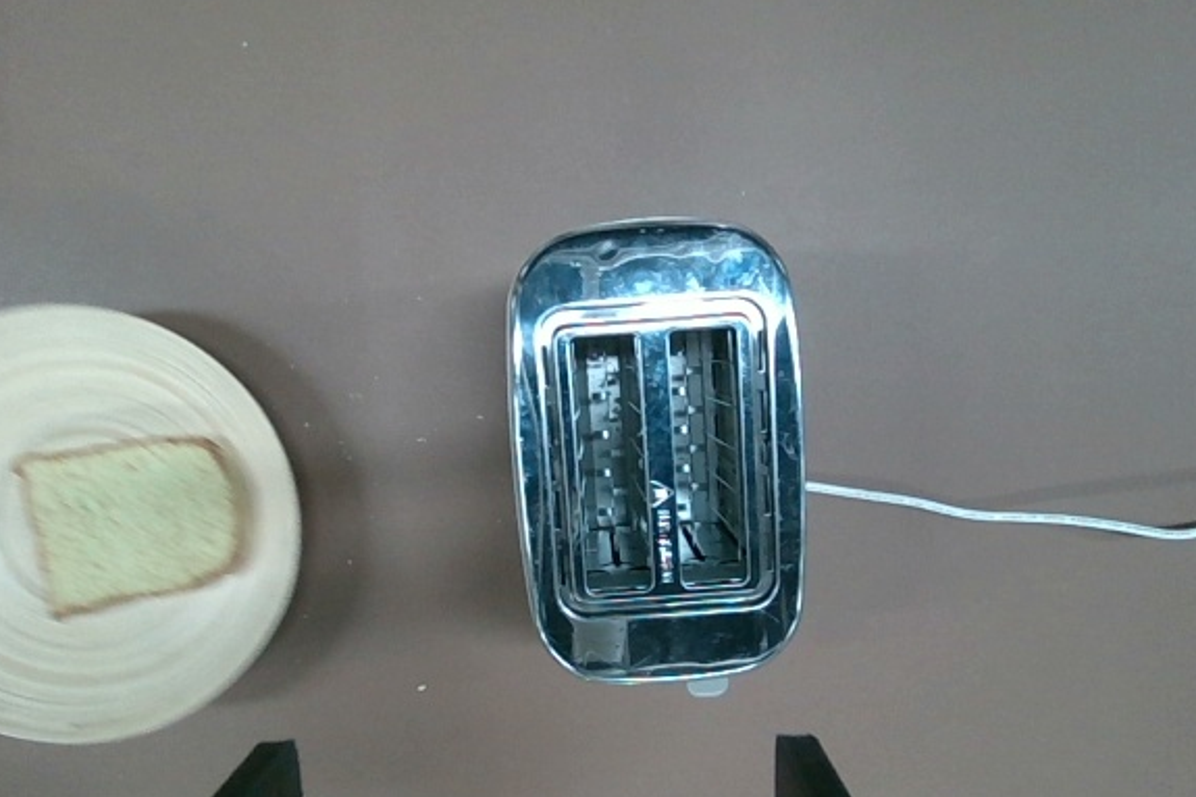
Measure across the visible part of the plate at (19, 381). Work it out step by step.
Actual size ~ 32.2 cm
Edge pixels: (111, 311), (111, 739)
Size in pixels = 739 - 311 = 428 px
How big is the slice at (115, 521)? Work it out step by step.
Actual size ~ 15.3 cm
Edge pixels: (36, 538), (239, 495)
Size in pixels = sqrt((239 - 36)**2 + (538 - 495)**2) = 208 px
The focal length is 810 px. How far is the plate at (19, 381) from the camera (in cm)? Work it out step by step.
Distance = focal length * actual size / size in pixels = 810 * 32.2 / 428 = 60.9 cm
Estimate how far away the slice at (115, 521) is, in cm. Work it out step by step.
Distance = focal length * actual size / size in pixels = 810 * 15.3 / 208 = 59.6 cm
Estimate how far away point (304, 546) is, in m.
0.616
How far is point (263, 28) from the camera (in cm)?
56.5
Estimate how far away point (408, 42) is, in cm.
56.6
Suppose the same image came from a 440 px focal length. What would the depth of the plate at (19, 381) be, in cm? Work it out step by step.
Distance = focal length * actual size / size in pixels = 440 * 32.2 / 428 = 33.1 cm
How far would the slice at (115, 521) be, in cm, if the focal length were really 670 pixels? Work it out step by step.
Distance = focal length * actual size / size in pixels = 670 * 15.3 / 208 = 49.3 cm
